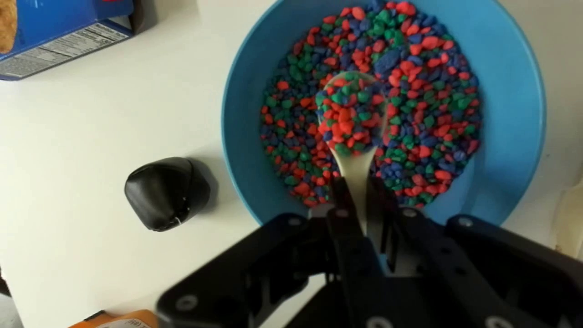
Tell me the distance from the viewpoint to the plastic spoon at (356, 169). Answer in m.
about 0.163 m

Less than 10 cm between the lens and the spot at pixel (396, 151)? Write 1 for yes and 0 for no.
0

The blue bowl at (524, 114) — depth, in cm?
about 17.5 cm

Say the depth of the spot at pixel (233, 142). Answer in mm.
about 210 mm

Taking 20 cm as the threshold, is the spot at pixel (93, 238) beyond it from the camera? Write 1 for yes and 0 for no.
1

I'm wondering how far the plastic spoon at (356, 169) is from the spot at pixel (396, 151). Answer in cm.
about 6.3 cm

